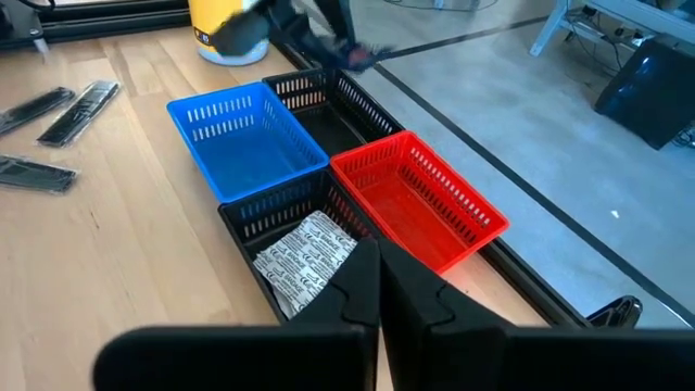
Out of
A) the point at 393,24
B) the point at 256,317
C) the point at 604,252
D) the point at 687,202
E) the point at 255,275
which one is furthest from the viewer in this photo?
the point at 393,24

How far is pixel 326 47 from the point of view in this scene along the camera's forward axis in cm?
34.8

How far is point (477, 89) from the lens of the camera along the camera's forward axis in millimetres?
2243

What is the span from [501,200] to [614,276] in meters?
0.53

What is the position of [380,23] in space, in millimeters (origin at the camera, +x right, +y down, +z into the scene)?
(272, -1304, 2687)

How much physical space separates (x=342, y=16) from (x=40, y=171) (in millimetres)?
340

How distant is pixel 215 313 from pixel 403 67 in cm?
224.3

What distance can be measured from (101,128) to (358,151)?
0.30m

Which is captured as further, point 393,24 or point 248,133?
point 393,24

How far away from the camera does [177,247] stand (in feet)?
1.07

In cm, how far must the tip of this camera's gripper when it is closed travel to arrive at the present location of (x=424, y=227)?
28.5

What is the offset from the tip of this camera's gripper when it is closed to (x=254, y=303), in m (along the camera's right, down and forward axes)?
(-0.088, 0.076, 0.194)

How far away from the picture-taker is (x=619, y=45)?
2696 millimetres

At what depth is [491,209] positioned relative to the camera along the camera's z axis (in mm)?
344

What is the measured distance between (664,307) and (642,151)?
1115 mm

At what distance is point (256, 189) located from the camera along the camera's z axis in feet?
1.02

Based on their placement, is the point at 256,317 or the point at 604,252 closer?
the point at 256,317

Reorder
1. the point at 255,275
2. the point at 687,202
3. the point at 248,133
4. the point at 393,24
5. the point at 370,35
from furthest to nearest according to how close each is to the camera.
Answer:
the point at 393,24
the point at 370,35
the point at 687,202
the point at 248,133
the point at 255,275

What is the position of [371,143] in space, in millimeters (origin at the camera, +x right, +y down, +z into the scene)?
(29, -53, 377)

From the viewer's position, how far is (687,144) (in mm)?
2157

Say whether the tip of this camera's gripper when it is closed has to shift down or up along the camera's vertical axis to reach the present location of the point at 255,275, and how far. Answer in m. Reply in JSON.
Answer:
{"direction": "down", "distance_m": 0.044}

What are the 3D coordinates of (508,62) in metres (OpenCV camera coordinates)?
(1.198, -0.963, 2.569)

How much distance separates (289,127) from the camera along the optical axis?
1.286 ft

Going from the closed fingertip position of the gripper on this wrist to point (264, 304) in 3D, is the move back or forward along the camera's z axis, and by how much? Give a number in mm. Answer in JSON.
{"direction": "forward", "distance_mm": 195}

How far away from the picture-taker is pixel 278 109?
0.40 meters

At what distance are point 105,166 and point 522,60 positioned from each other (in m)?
2.93

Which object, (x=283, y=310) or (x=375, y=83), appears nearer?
(x=283, y=310)
